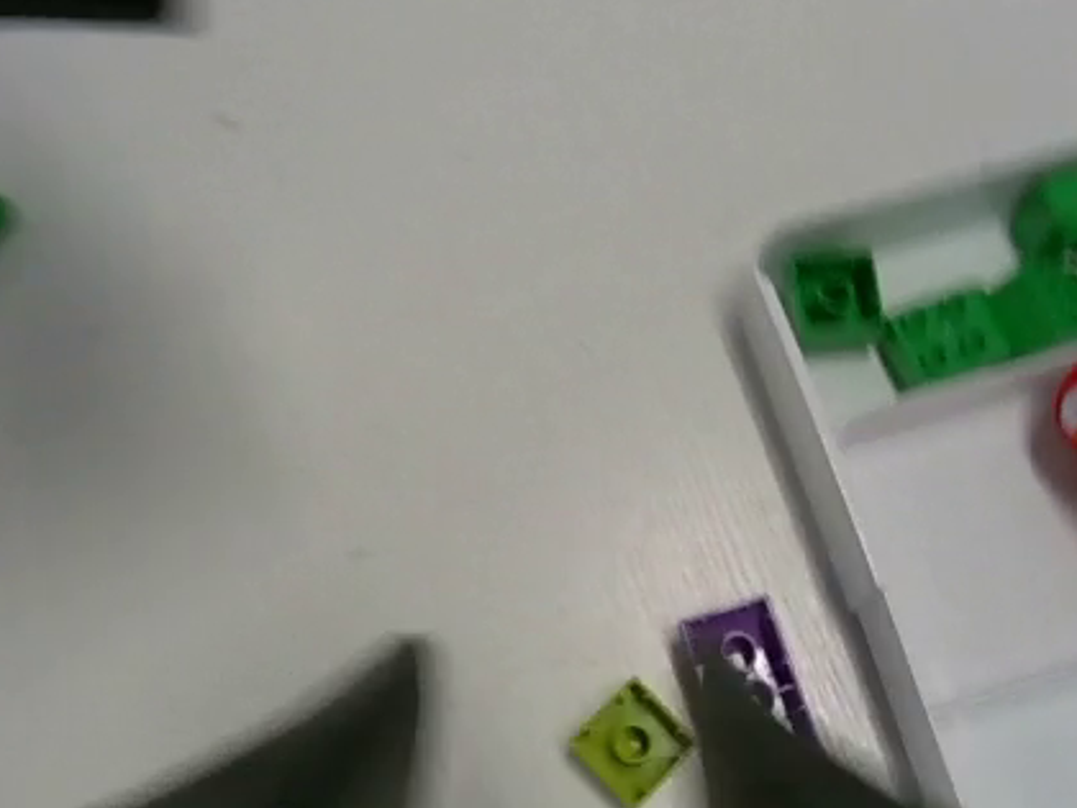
Input: the move from the small purple plastic brick at column 744, row 634 to the square green four-stud brick at column 632, row 747 in camera left/right, up/down, forward/back? In centimetres, please. Use signs: + is left and down and forward.
Output: [+3.9, +3.9, +0.0]
Input: Compared with 1.5 centimetres, is the square green four-stud brick at column 632, row 747 narrower?
Output: No.
